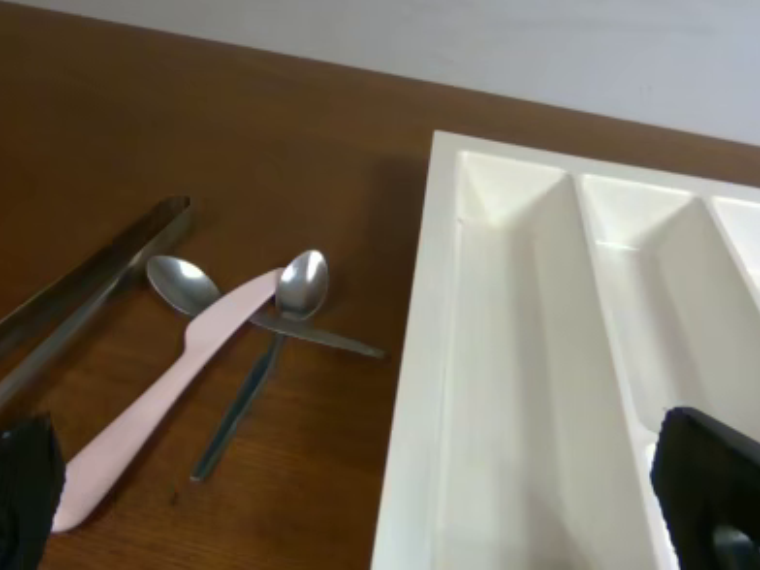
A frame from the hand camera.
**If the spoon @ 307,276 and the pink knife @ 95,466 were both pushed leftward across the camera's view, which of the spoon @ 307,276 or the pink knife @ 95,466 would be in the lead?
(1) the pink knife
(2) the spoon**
1

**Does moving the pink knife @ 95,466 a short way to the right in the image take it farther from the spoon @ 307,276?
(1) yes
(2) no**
2

